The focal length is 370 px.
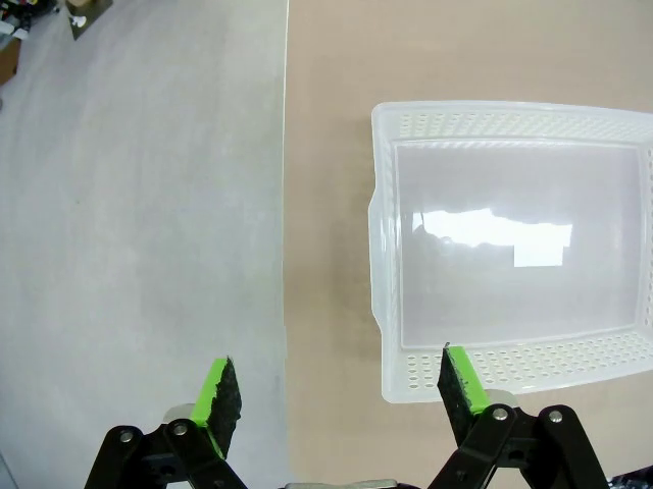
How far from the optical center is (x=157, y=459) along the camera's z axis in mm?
87

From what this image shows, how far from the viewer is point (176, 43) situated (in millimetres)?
1171

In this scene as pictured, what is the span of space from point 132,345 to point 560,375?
1.524 meters

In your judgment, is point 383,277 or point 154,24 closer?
point 383,277

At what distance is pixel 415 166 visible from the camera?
0.301 meters

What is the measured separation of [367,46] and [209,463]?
323 millimetres

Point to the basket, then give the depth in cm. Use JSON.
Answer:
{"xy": [378, 256], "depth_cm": 24.4}

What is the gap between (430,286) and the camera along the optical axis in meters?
0.311

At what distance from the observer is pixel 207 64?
1.161m

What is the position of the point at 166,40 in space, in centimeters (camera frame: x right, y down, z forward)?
(-61.6, -81.0, 117.7)

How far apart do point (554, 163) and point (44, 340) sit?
211.1cm

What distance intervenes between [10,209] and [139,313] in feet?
3.407

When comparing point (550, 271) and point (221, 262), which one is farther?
point (221, 262)

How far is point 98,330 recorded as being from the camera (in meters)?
1.385

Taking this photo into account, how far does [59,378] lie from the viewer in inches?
58.37

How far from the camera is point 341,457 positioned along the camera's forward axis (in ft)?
1.139

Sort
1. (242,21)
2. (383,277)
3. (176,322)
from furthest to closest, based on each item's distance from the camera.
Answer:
(176,322)
(242,21)
(383,277)

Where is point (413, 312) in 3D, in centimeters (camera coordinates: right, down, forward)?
(7.7, 5.5, 31.6)
